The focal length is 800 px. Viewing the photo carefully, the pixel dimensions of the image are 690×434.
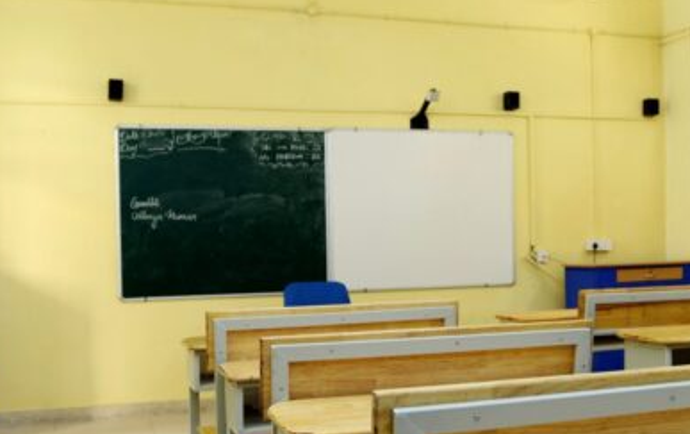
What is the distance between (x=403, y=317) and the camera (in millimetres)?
2921

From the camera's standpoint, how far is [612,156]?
689 centimetres

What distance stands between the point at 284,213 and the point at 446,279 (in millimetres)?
1406

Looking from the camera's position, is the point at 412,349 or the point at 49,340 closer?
the point at 412,349

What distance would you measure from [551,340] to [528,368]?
104 mm

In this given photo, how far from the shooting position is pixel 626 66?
22.9ft

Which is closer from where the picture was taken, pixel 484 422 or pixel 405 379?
pixel 484 422

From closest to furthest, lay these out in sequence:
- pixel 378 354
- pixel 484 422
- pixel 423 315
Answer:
pixel 484 422
pixel 378 354
pixel 423 315

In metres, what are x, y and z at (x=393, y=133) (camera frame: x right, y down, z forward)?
(0.38, -0.65, 6.26)

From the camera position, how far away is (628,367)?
319cm

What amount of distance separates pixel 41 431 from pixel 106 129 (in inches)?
82.2

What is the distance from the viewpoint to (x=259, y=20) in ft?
19.8

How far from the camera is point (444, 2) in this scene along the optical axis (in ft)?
21.4

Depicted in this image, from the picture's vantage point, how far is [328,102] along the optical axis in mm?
6135

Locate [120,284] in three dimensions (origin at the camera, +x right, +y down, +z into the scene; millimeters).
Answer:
(-1583, 480, 5667)

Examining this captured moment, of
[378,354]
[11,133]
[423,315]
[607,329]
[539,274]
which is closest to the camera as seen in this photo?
[378,354]

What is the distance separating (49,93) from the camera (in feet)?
18.4

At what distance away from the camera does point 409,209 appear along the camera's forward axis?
6.25m

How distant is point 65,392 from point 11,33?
248cm

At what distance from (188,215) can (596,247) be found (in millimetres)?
3412

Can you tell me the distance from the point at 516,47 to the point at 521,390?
5782 millimetres

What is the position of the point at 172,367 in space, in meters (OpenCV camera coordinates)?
(-1.25, 1.08, 5.76)

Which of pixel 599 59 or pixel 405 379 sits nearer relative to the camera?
pixel 405 379
